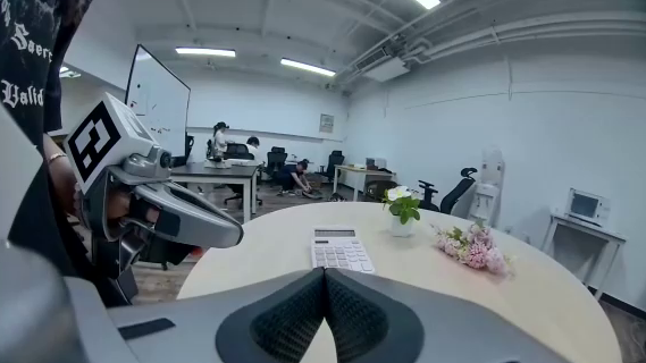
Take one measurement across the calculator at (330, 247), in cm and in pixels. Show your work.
Actual size: about 12.3 cm
Endpoints: (311, 245), (366, 252)
Size in pixels = sqrt((366 - 311)^2 + (252 - 245)^2) = 55 px
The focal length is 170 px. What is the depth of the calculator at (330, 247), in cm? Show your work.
Depth = focal length * actual size / size in pixels = 170 * 12.3 / 55 = 38.0 cm
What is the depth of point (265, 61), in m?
3.890
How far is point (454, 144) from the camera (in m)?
2.389
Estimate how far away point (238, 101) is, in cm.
408.9
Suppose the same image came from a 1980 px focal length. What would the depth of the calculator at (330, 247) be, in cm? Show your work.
Depth = focal length * actual size / size in pixels = 1980 * 12.3 / 55 = 442.8 cm
